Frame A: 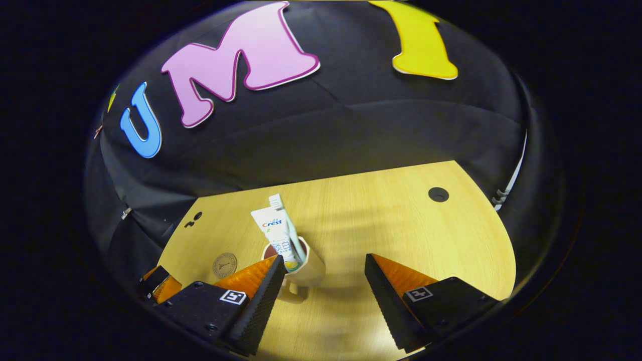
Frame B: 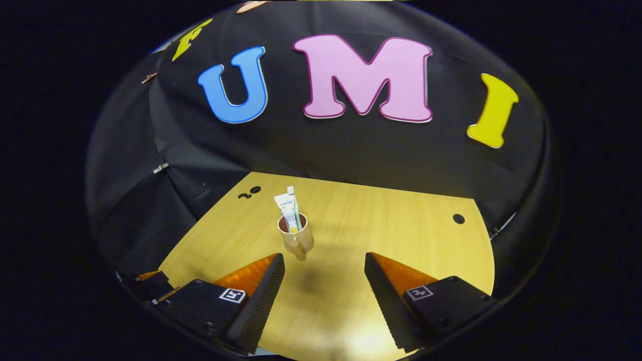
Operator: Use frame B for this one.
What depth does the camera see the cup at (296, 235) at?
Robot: The cup at (296, 235) appears at a camera distance of 35.8 centimeters.
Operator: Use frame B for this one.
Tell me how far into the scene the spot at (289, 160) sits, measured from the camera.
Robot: The spot at (289, 160) is at a depth of 60.7 centimeters.
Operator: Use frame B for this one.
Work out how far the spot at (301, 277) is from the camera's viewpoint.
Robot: From where the picture was taken, the spot at (301, 277) is about 35.2 centimeters away.
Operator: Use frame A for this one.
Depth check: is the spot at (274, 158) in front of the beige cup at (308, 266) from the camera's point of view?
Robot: no
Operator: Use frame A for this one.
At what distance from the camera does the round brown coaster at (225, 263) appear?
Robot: The scene depth at the round brown coaster at (225, 263) is 31.0 centimeters.
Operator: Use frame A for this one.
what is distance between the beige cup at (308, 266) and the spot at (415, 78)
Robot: The beige cup at (308, 266) and the spot at (415, 78) sit about 44.2 centimeters from each other.
